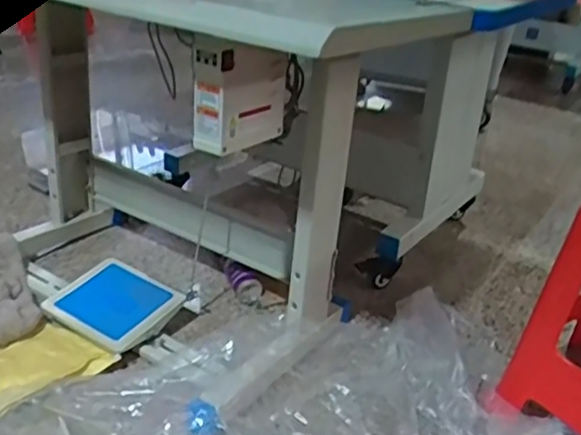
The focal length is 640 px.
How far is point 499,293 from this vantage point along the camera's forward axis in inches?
59.50

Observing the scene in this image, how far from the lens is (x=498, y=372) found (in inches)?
47.92

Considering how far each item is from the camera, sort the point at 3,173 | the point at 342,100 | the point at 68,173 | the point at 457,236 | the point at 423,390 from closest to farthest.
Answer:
the point at 342,100 < the point at 423,390 < the point at 68,173 < the point at 457,236 < the point at 3,173

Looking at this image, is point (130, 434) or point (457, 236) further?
point (457, 236)

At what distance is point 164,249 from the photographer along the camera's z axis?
1609 millimetres

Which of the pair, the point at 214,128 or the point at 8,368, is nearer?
the point at 214,128

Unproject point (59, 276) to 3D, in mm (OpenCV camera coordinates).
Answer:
(-527, 135, 1482)

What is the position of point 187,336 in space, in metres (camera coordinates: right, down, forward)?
(-0.215, 0.251, 1.352)

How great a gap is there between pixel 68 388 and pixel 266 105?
614 mm

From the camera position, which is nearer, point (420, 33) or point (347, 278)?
point (420, 33)

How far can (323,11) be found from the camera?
116.9 cm

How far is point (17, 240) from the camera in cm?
149.3

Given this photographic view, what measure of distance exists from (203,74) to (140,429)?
60.0 centimetres

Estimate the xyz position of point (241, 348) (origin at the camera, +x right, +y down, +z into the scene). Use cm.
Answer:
(-8.8, 23.8, 115.8)

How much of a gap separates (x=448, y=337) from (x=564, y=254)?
0.28m

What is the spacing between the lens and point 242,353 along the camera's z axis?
1.15 meters

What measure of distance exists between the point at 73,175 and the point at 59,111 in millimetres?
175

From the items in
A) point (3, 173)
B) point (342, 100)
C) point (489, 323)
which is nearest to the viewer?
point (342, 100)

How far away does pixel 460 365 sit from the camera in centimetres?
120.2

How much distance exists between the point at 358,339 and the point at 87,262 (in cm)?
67.6

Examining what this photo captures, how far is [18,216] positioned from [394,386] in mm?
1078

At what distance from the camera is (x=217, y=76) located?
93.4 centimetres

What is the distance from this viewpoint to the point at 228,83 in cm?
94.2
